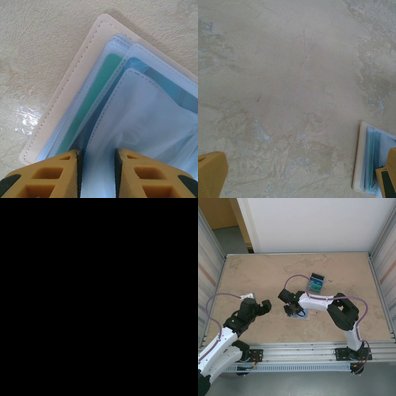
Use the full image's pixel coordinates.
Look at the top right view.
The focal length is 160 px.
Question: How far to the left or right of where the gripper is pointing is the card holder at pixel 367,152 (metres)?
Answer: 0.098 metres to the right to line up with the card holder at pixel 367,152.

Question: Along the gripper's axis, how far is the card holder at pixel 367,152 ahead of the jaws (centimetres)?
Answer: About 11.8 centimetres along the axis.

